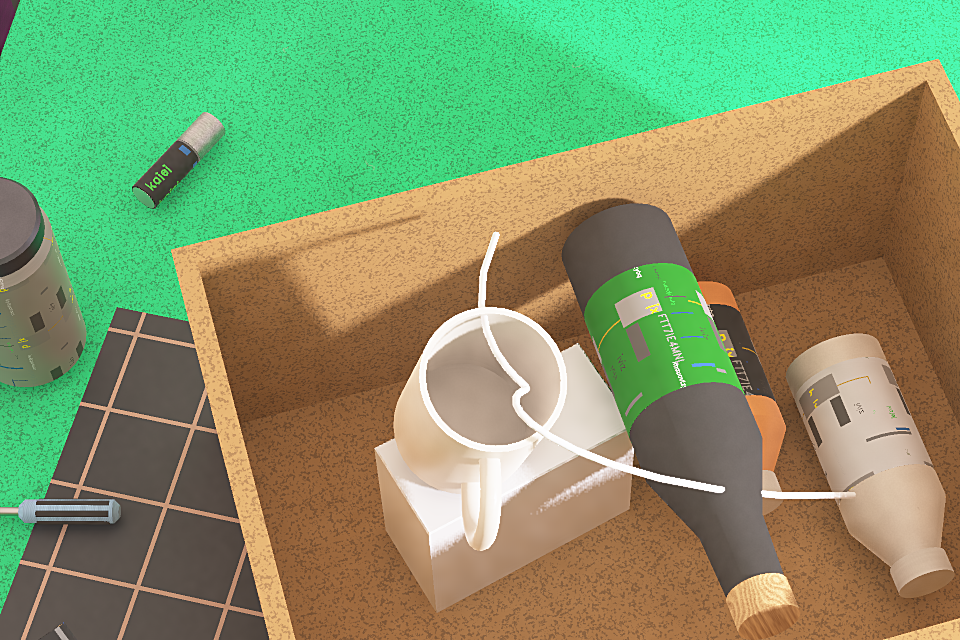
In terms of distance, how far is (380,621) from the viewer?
1.163 m

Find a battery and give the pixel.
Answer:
(178, 160)

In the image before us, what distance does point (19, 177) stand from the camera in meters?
1.318

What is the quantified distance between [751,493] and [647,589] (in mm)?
144

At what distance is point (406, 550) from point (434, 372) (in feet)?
0.366

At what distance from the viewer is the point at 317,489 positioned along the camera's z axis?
1.203 metres

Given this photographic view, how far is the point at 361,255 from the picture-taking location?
3.664 feet

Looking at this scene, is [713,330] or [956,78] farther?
[956,78]

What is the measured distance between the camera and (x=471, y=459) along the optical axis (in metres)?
1.023

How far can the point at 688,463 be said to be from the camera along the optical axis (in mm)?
1045

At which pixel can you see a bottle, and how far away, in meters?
(874, 458), 1.146 meters

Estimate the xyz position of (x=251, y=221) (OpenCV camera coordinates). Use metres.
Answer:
(-0.133, -0.057, 1.298)

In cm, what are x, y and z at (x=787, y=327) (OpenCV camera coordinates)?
(17.3, 0.4, 124.8)

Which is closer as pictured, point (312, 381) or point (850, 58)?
point (312, 381)

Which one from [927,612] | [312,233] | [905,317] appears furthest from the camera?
[905,317]

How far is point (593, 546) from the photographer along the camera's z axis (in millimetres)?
1182

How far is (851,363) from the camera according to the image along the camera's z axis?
1.173 m

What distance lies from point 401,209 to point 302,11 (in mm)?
322

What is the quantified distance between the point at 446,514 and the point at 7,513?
10.26 inches
